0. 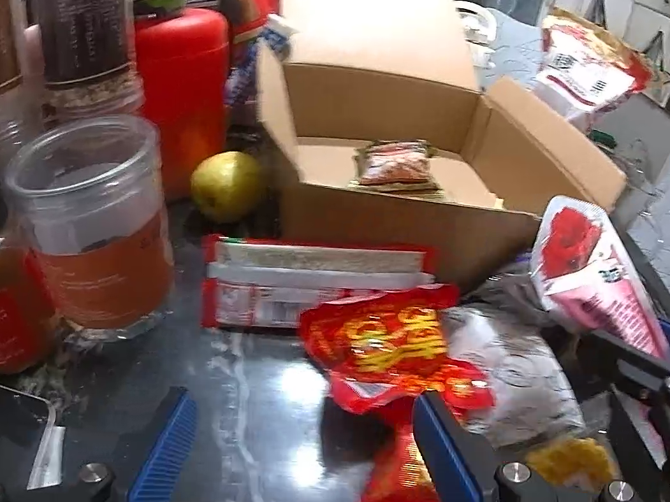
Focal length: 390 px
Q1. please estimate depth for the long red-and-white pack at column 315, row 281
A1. about 0.221 m

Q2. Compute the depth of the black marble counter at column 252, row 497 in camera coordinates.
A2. about 0.170 m

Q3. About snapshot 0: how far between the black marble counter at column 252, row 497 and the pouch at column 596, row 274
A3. about 0.188 m

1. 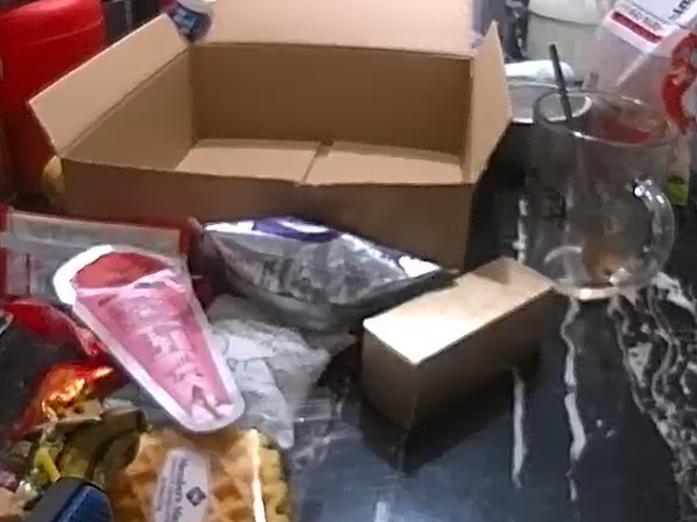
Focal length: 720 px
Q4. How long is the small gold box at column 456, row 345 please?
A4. about 0.110 m

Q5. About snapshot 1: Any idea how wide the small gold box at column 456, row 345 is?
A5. about 0.056 m

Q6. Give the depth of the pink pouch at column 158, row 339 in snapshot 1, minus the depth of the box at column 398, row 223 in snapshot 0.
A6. 0.095 m

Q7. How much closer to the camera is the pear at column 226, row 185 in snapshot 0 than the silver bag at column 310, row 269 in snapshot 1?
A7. 0.074 m

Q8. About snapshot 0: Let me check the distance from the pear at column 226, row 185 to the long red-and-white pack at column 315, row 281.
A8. about 0.102 m

